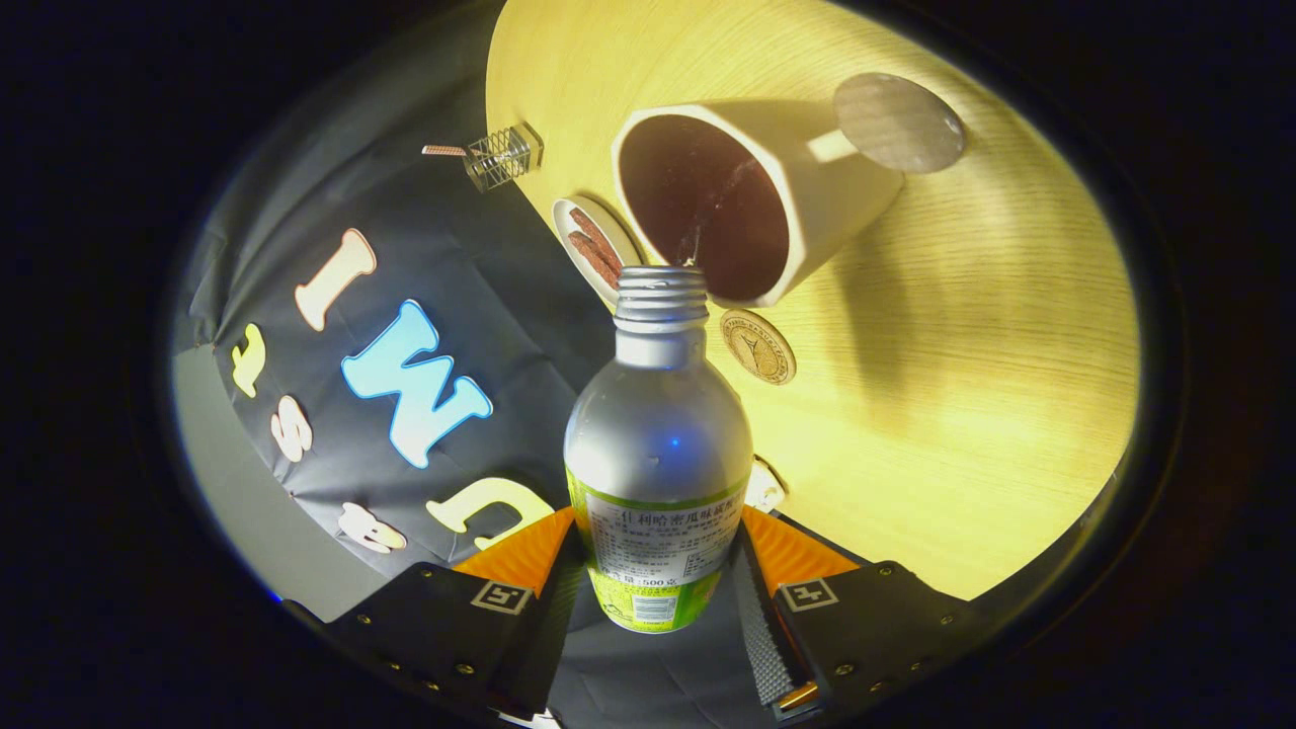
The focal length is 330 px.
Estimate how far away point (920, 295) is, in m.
0.16
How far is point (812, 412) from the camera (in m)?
0.37
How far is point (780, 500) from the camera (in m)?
0.48
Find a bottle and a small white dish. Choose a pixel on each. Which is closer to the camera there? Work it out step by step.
Bottle: at (659, 431), depth ≈ 8.7 cm
Small white dish: at (564, 204), depth ≈ 39.7 cm
Depths: 8.7 < 39.7
Closer to the camera: bottle
